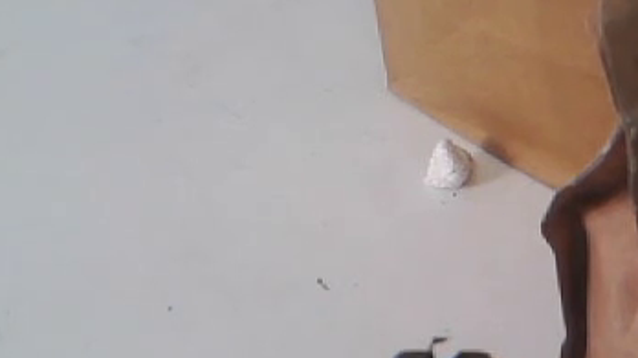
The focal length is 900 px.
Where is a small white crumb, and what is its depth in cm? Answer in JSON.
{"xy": [448, 166], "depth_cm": 35.0}
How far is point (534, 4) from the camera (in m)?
0.299
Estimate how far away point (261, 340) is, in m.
0.313
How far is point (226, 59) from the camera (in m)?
0.452
